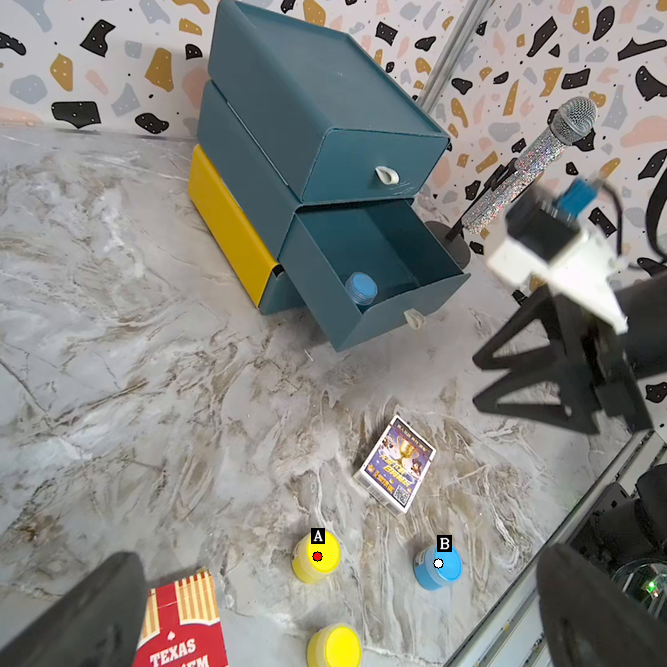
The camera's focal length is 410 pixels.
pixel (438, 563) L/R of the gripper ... right
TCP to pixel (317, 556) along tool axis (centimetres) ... 15.6
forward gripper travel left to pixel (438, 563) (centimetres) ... 18.1
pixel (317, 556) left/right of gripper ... left
